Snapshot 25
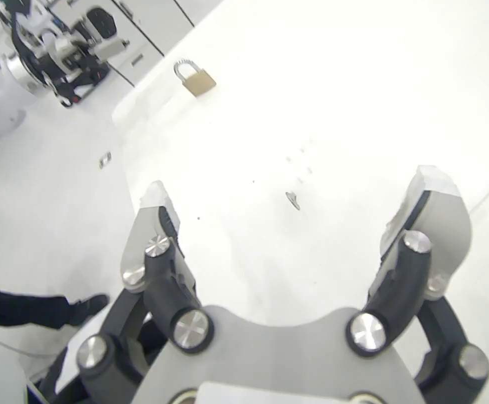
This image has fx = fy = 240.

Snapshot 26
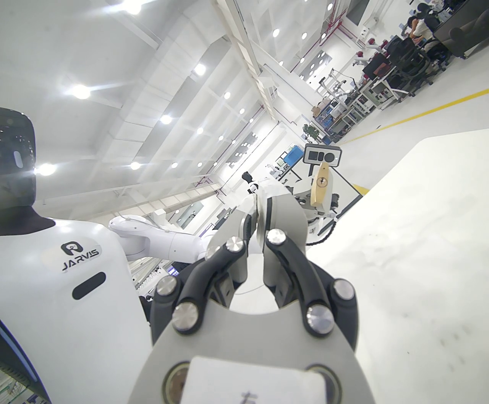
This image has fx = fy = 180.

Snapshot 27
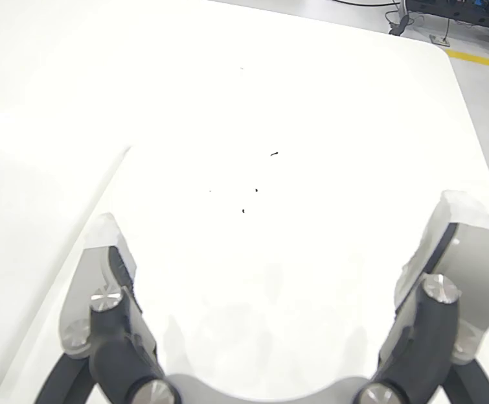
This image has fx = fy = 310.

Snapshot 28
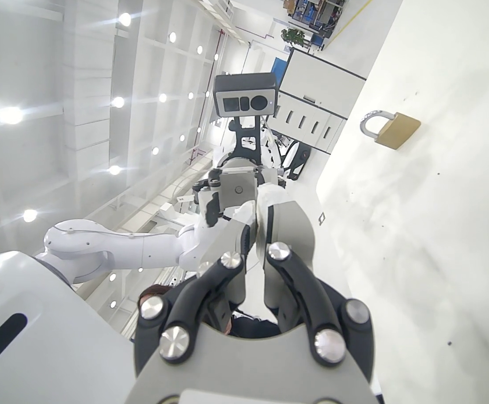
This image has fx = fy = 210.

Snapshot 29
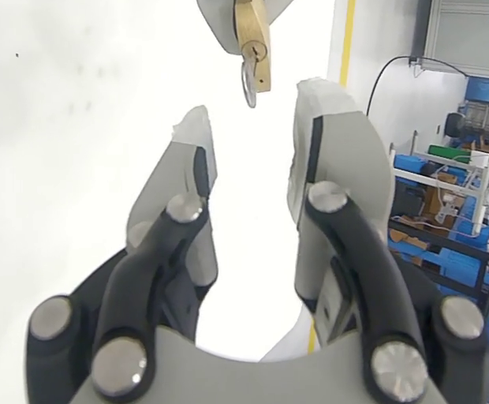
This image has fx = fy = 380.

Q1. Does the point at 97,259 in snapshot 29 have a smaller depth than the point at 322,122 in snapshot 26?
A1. Yes

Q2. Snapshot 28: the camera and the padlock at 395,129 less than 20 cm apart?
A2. No

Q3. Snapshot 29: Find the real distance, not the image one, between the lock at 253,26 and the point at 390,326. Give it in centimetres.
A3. 12.0 cm

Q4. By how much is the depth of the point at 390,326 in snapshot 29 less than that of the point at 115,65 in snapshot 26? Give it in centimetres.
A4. 248.6 cm

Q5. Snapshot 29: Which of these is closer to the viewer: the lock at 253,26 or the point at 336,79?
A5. The lock at 253,26

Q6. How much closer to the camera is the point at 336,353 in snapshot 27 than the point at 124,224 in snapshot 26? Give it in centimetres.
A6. 36.4 cm

